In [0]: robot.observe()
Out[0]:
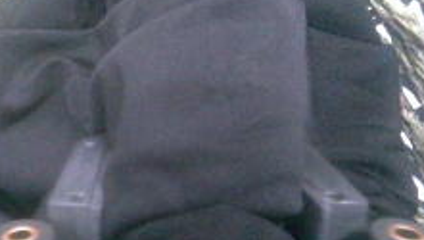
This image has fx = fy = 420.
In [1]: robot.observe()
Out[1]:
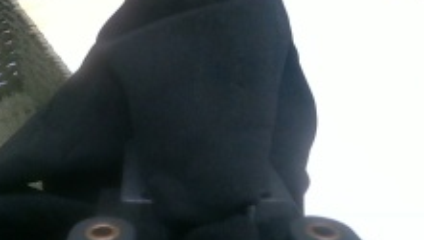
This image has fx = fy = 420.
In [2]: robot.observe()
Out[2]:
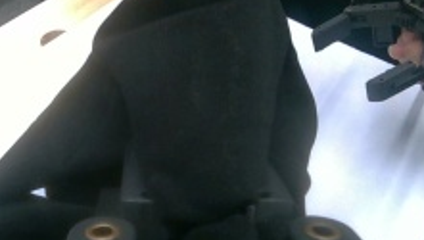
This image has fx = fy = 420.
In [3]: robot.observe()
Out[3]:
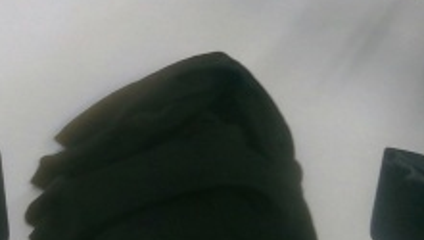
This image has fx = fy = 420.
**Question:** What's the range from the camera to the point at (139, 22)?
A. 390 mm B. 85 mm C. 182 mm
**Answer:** A

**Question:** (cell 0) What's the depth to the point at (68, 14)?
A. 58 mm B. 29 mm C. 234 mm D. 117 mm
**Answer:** D

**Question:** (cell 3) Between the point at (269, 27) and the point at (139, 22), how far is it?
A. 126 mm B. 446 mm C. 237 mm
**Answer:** A

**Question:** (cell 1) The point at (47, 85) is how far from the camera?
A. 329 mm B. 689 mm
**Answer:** A

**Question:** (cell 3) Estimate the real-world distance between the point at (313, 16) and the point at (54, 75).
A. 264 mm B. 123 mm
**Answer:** A

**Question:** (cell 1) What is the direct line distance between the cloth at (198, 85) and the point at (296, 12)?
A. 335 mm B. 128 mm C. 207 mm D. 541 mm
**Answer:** D

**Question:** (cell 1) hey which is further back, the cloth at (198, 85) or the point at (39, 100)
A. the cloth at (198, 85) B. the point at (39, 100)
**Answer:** B

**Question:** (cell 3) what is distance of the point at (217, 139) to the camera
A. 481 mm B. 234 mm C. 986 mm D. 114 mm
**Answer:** B

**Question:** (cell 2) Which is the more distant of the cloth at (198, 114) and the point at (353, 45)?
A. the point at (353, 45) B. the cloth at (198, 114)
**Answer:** A

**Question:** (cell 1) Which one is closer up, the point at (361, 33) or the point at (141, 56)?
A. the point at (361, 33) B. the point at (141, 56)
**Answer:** B

